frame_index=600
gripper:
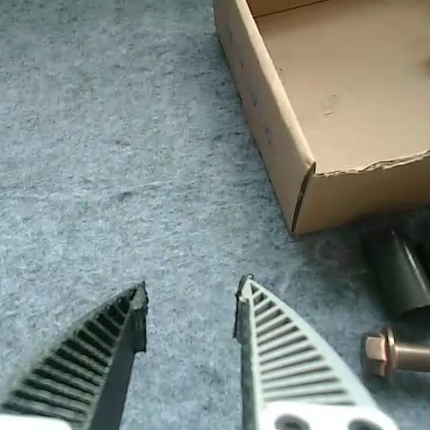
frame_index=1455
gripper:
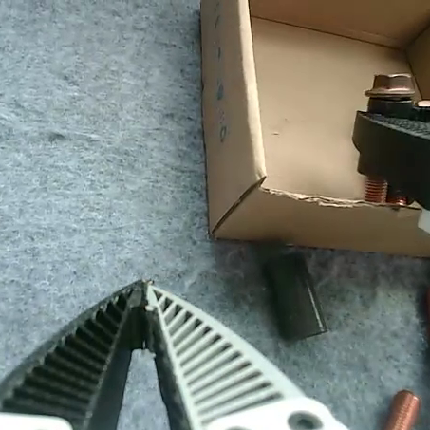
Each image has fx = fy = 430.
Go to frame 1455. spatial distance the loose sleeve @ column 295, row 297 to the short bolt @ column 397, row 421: 6.4 cm
